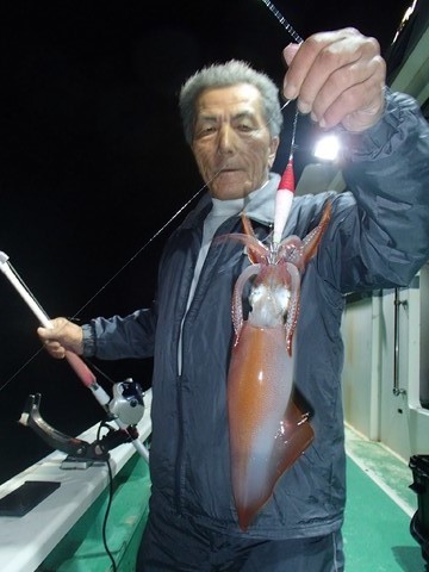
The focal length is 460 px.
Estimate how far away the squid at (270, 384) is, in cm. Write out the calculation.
Edges: (264, 244), (243, 527)
Actual span ≈ 29.2 cm
Apparent span = √((264 − 243)² + (527 − 244)²) = 284 px
Distance = focal length × actual span / apparent span = 460 × 29.2 / 284 = 47.3 cm
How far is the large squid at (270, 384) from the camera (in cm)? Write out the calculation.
Edges: (264, 244), (243, 527)
Actual span ≈ 29.2 cm
Apparent span = √((264 − 243)² + (527 − 244)²) = 284 px
Distance = focal length × actual span / apparent span = 460 × 29.2 / 284 = 47.3 cm
